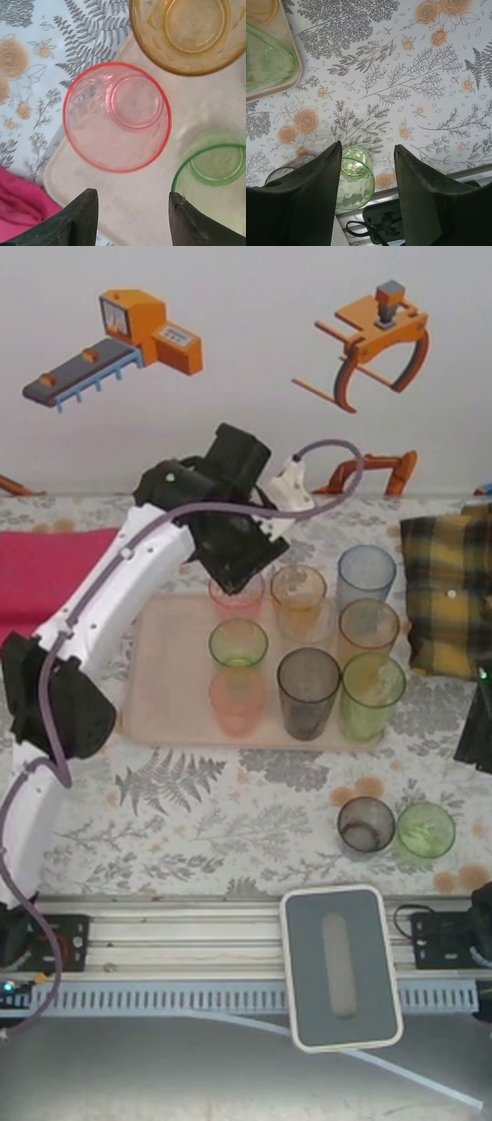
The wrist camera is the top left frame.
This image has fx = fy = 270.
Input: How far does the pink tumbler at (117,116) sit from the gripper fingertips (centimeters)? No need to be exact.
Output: My estimate: 16 cm.
